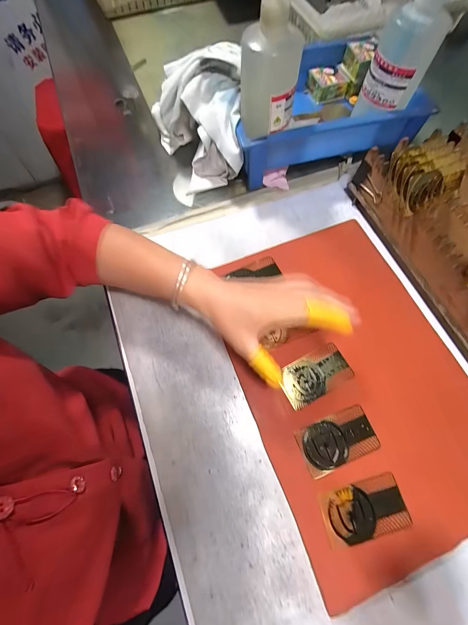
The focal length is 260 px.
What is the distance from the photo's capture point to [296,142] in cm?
37.8

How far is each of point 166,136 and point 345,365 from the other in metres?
0.49

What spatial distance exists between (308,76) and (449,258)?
1.356 feet

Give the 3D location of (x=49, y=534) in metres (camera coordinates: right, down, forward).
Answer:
(-0.120, 0.144, 0.170)

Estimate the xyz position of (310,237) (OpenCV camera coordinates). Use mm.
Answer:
(118, -114, 402)

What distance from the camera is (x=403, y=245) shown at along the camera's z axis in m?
0.36

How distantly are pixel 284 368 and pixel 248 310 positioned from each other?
10.7 cm

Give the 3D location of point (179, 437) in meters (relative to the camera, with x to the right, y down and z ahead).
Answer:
(-0.061, 0.142, 0.297)

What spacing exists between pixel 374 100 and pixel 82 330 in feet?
4.16

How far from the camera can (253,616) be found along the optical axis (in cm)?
24.2

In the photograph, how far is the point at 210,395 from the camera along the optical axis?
12.39 inches

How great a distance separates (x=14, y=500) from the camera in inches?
6.60

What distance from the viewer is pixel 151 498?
34.3 centimetres

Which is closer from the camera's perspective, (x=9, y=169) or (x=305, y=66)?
(x=305, y=66)

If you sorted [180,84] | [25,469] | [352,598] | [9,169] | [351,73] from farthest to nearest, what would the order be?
[9,169] → [351,73] → [180,84] → [352,598] → [25,469]

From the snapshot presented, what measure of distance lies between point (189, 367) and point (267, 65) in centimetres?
37.5

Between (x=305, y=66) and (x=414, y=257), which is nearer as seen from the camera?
(x=414, y=257)

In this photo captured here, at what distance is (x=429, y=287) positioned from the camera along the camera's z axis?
0.35m

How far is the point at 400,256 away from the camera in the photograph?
0.37m

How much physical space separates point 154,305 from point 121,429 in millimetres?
176

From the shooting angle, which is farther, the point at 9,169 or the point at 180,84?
the point at 9,169

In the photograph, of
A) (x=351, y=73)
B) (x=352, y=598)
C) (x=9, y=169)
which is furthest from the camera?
(x=9, y=169)

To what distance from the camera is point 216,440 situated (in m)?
0.30
